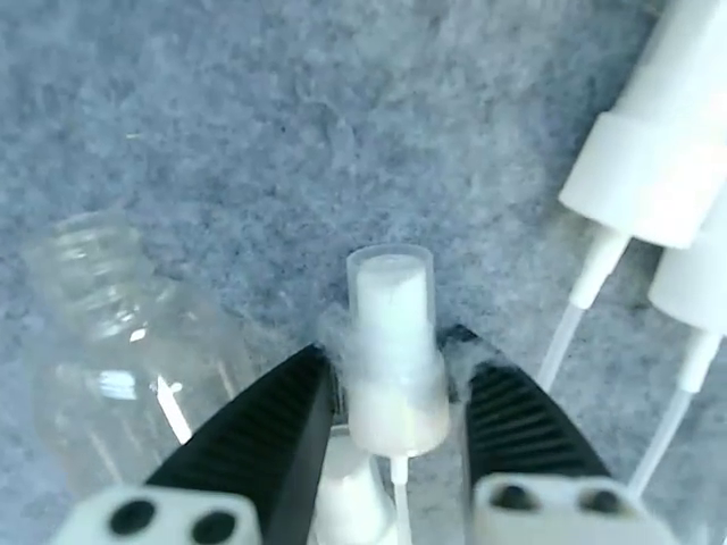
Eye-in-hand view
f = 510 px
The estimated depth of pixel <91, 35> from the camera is 9.0 centimetres.
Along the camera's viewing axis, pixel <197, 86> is 9.3 centimetres out.
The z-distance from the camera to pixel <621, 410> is 12.0 centimetres.
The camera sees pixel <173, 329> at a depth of 11.7 centimetres.
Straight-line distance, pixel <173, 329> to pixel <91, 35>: 6.1 centimetres.
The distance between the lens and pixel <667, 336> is 11.0 centimetres.
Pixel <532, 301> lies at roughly 10.8 centimetres from the camera.
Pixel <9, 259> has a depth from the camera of 11.2 centimetres.
